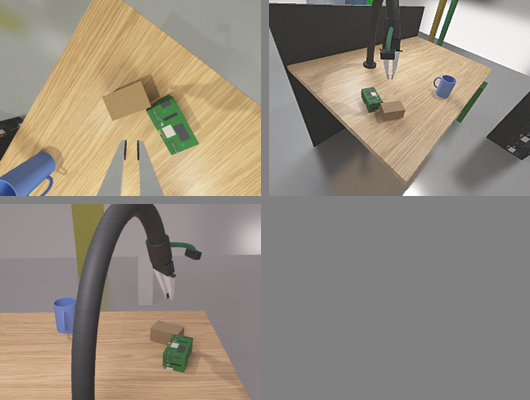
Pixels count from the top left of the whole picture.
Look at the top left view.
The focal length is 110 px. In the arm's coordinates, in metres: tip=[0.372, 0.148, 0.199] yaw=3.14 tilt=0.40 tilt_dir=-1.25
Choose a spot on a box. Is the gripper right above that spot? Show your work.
Box: pixel (127, 101)
Going straight down, the gripper lands at: (141, 108)
Gap right in the image ≈ -0.029 m
Gap up in the image ≈ 0.028 m
Image right, in the arm's axes = (cos(yaw), sin(yaw)) = (cos(3.14), sin(3.14)) = (-1.000, 0.002)
Image up, in the arm's axes = (-sin(yaw), cos(yaw)) = (-0.002, -1.000)
Move = gap right * image right + gap up * image up = -0.029 * (-1.000, 0.002) + 0.028 * (-0.002, -1.000) = (0.029, -0.028) m
Target = tip + move = (0.372, 0.148) + (0.029, -0.028) = (0.401, 0.120) m
Distance to move = sqrt(0.029^2 + (-0.028)^2) = 0.040 m
Lined up (within 0.02 m)? 0.040 >= 0.02, so no
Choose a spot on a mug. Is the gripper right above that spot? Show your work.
Mug: pixel (28, 176)
Going straight down, the gripper lands at: (141, 108)
Gap right in the image ≈ -0.299 m
Gap up in the image ≈ -0.189 m
Image right, in the arm's axes = (cos(yaw), sin(yaw)) = (cos(3.14), sin(3.14)) = (-1.000, 0.002)
Image up, in the arm's axes = (-sin(yaw), cos(yaw)) = (-0.002, -1.000)
Move = gap right * image right + gap up * image up = -0.299 * (-1.000, 0.002) + (-0.189) * (-0.002, -1.000) = (0.299, 0.188) m
Target = tip + move = (0.372, 0.148) + (0.299, 0.188) = (0.671, 0.336) m
Distance to move = sqrt(0.299^2 + 0.188^2) = 0.353 m
Lined up (within 0.02 m)? 0.353 >= 0.02, so no
